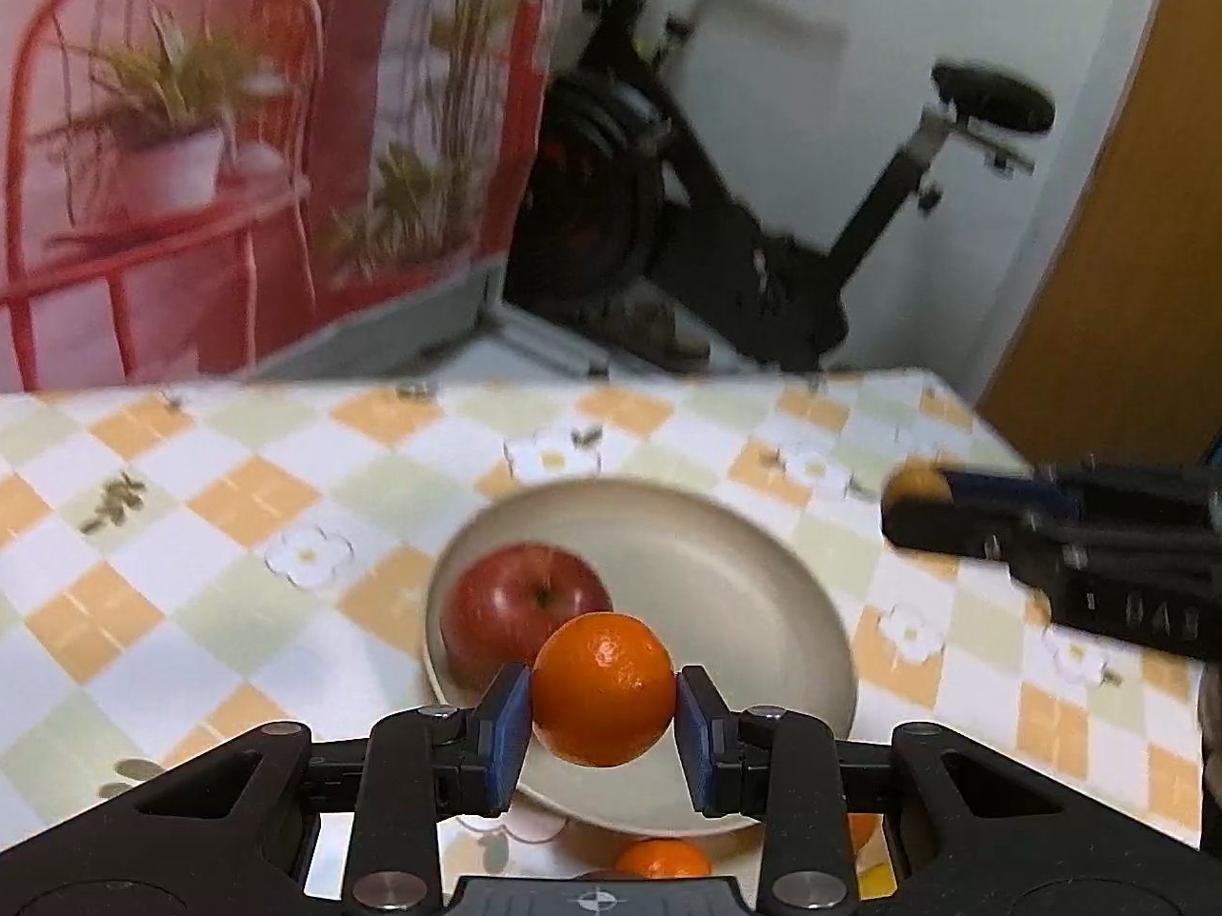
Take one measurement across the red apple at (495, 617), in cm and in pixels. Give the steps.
Physical size ≈ 6.4 cm
Edges: (446, 652), (581, 559)
Apparent size = √((581 − 446)² + (652 − 559)²) = 164 px
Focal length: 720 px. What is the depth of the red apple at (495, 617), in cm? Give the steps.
Distance = focal length × physical size / apparent size = 720 × 6.4 / 164 = 28.1 cm
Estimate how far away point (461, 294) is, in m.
1.271
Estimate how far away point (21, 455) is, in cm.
33.0
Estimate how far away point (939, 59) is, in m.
1.058
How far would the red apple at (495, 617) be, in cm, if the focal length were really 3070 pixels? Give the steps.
Distance = focal length × physical size / apparent size = 3070 × 6.4 / 164 = 119.8 cm
